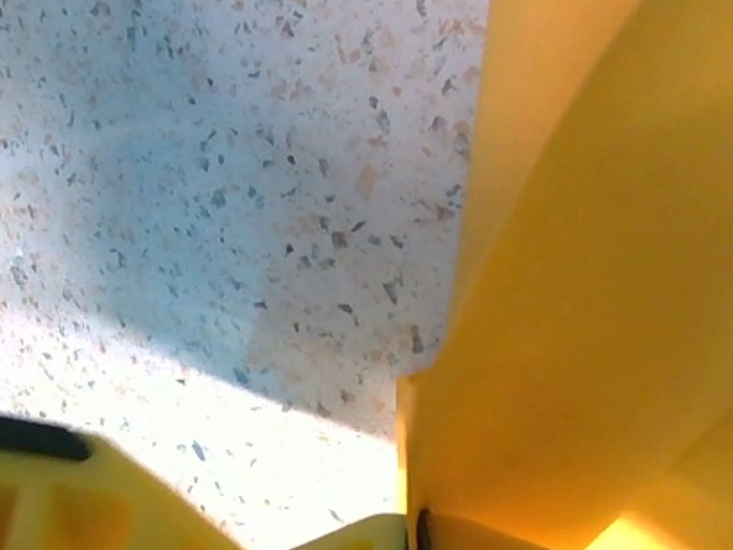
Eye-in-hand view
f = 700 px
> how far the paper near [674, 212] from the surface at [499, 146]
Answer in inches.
The distance is about 1.0 inches.
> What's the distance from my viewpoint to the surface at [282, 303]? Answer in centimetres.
Approximately 12.9 centimetres.
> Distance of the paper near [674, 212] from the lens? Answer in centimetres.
8.1 centimetres.
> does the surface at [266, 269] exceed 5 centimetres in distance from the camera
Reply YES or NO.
YES
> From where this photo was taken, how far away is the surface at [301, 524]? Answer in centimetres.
Its depth is about 14.0 centimetres.
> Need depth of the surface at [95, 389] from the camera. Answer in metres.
It's 0.177 metres away.
